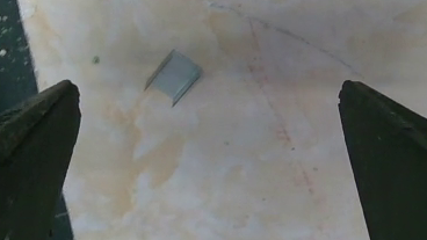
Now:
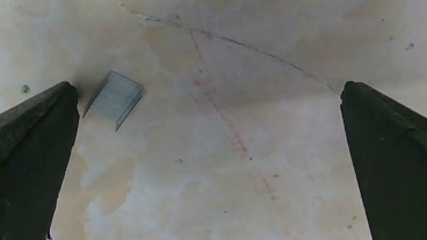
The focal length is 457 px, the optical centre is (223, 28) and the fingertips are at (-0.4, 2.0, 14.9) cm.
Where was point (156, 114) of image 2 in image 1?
[210, 95]
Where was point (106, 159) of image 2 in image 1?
[159, 133]
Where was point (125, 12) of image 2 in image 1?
out of view
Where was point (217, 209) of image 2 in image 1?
[256, 195]
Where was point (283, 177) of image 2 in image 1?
[322, 171]
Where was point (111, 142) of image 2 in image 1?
[167, 117]
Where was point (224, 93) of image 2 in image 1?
[275, 82]
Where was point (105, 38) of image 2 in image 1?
[171, 19]
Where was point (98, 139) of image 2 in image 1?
[154, 113]
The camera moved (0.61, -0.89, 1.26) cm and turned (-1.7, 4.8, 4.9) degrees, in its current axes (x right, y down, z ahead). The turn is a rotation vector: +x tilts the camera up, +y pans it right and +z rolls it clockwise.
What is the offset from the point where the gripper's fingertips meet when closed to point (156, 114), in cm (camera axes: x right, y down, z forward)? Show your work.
In image 1: (210, 95)
Lens distortion: small
With the camera's turn undone = (210, 95) rotated by (1.7, -4.8, -4.9) degrees = (177, 84)
Shift in y = 84 - 114 = -30 px
Pixels from centre = 84 - 28 = 56 px
Depth = (focal length * move down - pixels from centre * move ahead) / shift = (457 * (-0.89) - 56 * 1.26) / (-30) = (-406.73 - 70.56) / (-30) = -477.29 / (-30) = 15.9 cm
Right of the camera = (x - centre x) * depth / focal length = (156 - 223) * 15.9 / 457 = -2.3 cm
Down from the camera = (y - centre y) * depth / focal length = (114 - 28) * 15.9 / 457 = 3.0 cm
Offset = (right, down, depth) - fingertips = (-2.3, 3.0, 15.9) - (-0.4, 2.0, 14.9) = (-1.9, 1.0, 1.0) cm
Between the fingers? maybe
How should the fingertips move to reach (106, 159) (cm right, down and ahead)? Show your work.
In image 1: (159, 133)
Lens distortion: small
With the camera's turn undone = (159, 133) rotated by (1.7, -4.8, -4.9) degrees = (129, 127)
Shift in y = 127 - 159 = -32 px
Pixels from centre = 127 - 28 = 99 px
Depth = (focal length * move down - pixels from centre * move ahead) / shift = (457 * (-0.89) - 99 * 1.26) / (-32) = (-406.73 - 124.74) / (-32) = -531.47 / (-32) = 16.6 cm
Right of the camera = (x - centre x) * depth / focal length = (106 - 223) * 16.6 / 457 = -4.2 cm
Down from the camera = (y - centre y) * depth / focal length = (159 - 28) * 16.6 / 457 = 4.8 cm
Offset = (right, down, depth) - fingertips = (-4.2, 4.8, 16.6) - (-0.4, 2.0, 14.9) = (-3.8, 2.8, 1.7) cm
Between the fingers? no
